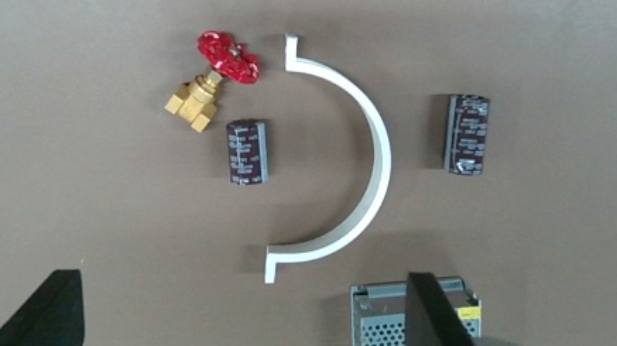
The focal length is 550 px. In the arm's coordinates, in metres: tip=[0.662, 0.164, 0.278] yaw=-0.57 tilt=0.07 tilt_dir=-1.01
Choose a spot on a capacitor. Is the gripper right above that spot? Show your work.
Capacitor: at (247, 139)
Going straight down, the gripper lands at: (242, 138)
Gap right in the picture ≈ 0.003 m
Gap up in the picture ≈ -0.001 m
Picture right, in the arm's axes = (cos(yaw), sin(yaw)) = (cos(-0.57), sin(-0.57)) = (0.842, -0.540)
Picture up, in the arm's axes = (-sin(yaw), cos(yaw)) = (0.540, 0.842)
Move = gap right · picture right + gap up · picture up = 0.003 · (0.842, -0.540) + (-0.001) · (0.540, 0.842) = (0.002, -0.002) m
New position = tip + move = (0.662, 0.164) + (0.002, -0.002) = (0.664, 0.162) m
Distance to move = √(0.002² + (-0.002)²) = 0.003 m
Lined up (within 0.02 m)? 0.003 < 0.02, so yes
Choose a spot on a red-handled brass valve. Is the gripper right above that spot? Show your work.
Red-handled brass valve: at (228, 57)
Going straight down, the gripper lands at: (242, 138)
Gap right in the picture ≈ -0.009 m
Gap up in the picture ≈ 0.062 m
Picture right, in the arm's axes = (cos(yaw), sin(yaw)) = (cos(-0.57), sin(-0.57)) = (0.842, -0.540)
Picture up, in the arm's axes = (-sin(yaw), cos(yaw)) = (0.540, 0.842)
Move = gap right · picture right + gap up · picture up = -0.009 · (0.842, -0.540) + 0.062 · (0.540, 0.842) = (0.026, 0.057) m
New position = tip + move = (0.662, 0.164) + (0.026, 0.057) = (0.688, 0.221) m
Distance to move = √(0.026² + 0.057²) = 0.063 m
Lined up (within 0.02 m)? 0.063 ≥ 0.02, so no
